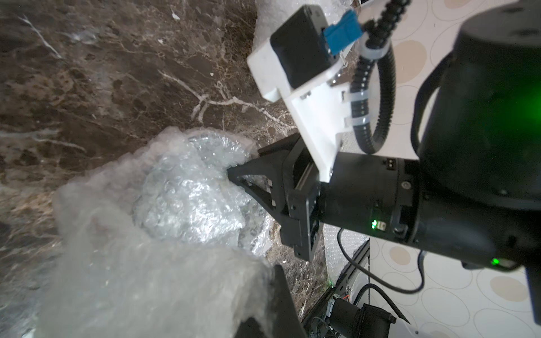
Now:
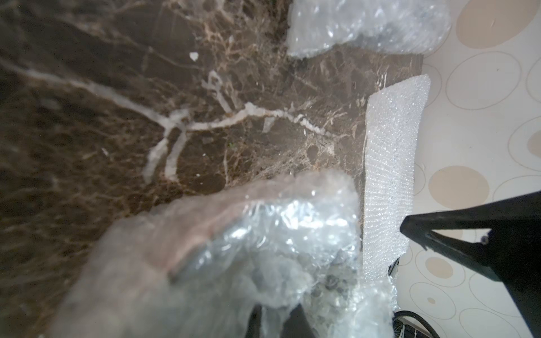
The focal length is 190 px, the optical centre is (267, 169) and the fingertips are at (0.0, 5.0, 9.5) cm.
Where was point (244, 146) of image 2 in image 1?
[232, 116]
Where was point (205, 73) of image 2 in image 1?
[216, 81]
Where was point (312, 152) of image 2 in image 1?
[272, 131]
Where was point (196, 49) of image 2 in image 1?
[213, 72]
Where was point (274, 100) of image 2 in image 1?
[247, 97]
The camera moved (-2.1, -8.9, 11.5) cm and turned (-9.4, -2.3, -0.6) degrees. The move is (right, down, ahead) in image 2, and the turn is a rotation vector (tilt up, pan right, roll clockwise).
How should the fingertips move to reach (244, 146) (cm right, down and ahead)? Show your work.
In image 1: (232, 116)
Lens distortion: small, but non-square pixels can throw off triangulation
Depth by eye ≈ 11.6 cm
Right of the camera = (x − centre x) × depth / focal length = (244 − 267) × 11.6 / 190 = -1.4 cm
Down from the camera = (y − centre y) × depth / focal length = (146 − 169) × 11.6 / 190 = -1.4 cm
From the fingertips = (right, down, depth) − fingertips = (-1.4, -1.4, 11.6) − (0.0, 5.0, 9.5) = (-1.4, -6.4, 2.1) cm
Between the fingers? no
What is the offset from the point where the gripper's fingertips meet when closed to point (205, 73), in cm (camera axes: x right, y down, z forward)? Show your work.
In image 1: (216, 81)
Lens distortion: small, but non-square pixels can throw off triangulation
Depth by eye ≈ 9.2 cm
Right of the camera ≈ -3.0 cm
Down from the camera ≈ -4.4 cm
From the fingertips = (right, down, depth) − fingertips = (-3.0, -4.4, 9.2) − (0.0, 5.0, 9.5) = (-3.0, -9.4, -0.3) cm
Between the fingers? no
